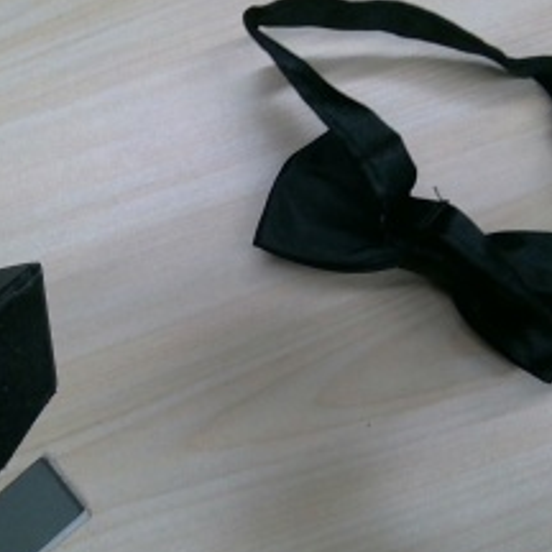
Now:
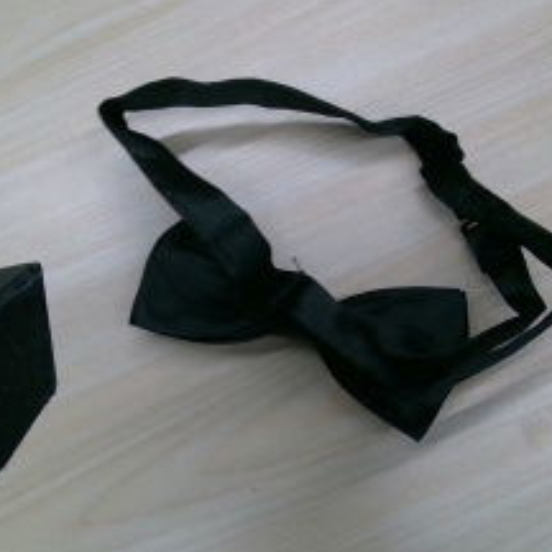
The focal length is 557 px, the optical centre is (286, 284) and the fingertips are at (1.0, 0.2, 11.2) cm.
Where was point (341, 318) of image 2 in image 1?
[489, 249]
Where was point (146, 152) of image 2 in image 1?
[292, 64]
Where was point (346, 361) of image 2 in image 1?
[497, 292]
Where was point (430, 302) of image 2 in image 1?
out of view
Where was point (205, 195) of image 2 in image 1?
[354, 112]
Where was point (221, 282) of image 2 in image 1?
[350, 208]
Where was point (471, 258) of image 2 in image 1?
out of view
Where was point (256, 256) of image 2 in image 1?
[404, 179]
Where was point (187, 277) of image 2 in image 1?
[316, 201]
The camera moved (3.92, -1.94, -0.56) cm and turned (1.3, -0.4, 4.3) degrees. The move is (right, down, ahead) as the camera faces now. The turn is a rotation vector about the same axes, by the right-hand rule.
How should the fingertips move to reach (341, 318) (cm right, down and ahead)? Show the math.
Match in image 1: (489, 249)
Lens distortion: small
With the camera's turn undone = (489, 249) rotated by (-1.3, 0.4, -4.3) degrees = (490, 246)
Disparity in x = 490 − 341 = 149 px
Pixels from centre = 490 − 286 = 204 px
Depth = (focal length × move right − pixels from centre × move ahead) / disparity = (557 × 3.92 − 204 × (-0.56)) / 149 = (2183.44 − (-114.24)) / 149 = 2297.68 / 149 = 15.4 cm
Right of the camera = (x − centre x) × depth / focal length = (341 − 286) × 15.4 / 557 = 1.5 cm
Down from the camera = (y − centre y) × depth / focal length = (318 − 284) × 15.4 / 557 = 0.9 cm
From the fingertips = (right, down, depth) − fingertips = (1.5, 0.9, 15.4) − (1.0, 0.2, 11.2) = (0.5, 0.7, 4.2) cm
Would the fingertips close on that exact spot? no
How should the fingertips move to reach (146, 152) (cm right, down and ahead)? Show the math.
Match in image 1: (292, 64)
Lens distortion: small
With the camera's turn undone = (292, 64) rotated by (-1.3, 0.4, -4.3) degrees = (280, 78)
Disparity in x = 280 − 146 = 134 px
Pixels from centre = 280 − 286 = -6 px
Depth = (focal length × move right − pixels from centre × move ahead) / disparity = (557 × 3.92 − (-6) × (-0.56)) / 134 = (2183.44 − 3.36) / 134 = 2180.08 / 134 = 16.3 cm
Right of the camera = (x − centre x) × depth / focal length = (146 − 286) × 16.3 / 557 = -4.1 cm
Down from the camera = (y − centre y) × depth / focal length = (152 − 284) × 16.3 / 557 = -3.9 cm
From the fingertips = (right, down, depth) − fingertips = (-4.1, -3.9, 16.3) − (1.0, 0.2, 11.2) = (-5.1, -4.1, 5.1) cm
Would the fingertips close on that exact spot? no
